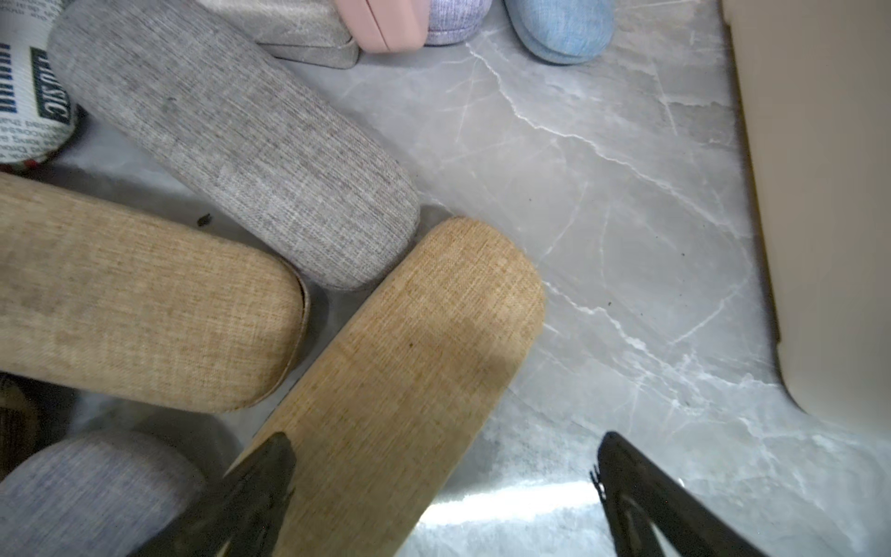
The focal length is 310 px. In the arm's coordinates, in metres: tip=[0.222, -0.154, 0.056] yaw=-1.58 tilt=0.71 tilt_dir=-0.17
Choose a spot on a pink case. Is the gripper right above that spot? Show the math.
Pink case: pixel (388, 24)
Where the gripper would land: (439, 441)
Offset right in the image ≈ -0.021 m
Offset up in the image ≈ 0.142 m
Image right, in the arm's axes = (cos(yaw), sin(yaw)) = (cos(-1.58), sin(-1.58)) = (-0.009, -1.000)
Image up, in the arm's axes = (-sin(yaw), cos(yaw)) = (1.000, -0.009)
Move = offset right × image right + offset up × image up = -0.021 × (-0.009, -1.000) + 0.142 × (1.000, -0.009) = (0.142, 0.020) m
New position = tip + move = (0.222, -0.154) + (0.142, 0.020) = (0.364, -0.134) m
Length of the move = √(0.142² + 0.020²) = 0.143 m
Lined up (within 0.02 m)? 0.143 ≥ 0.02, so no
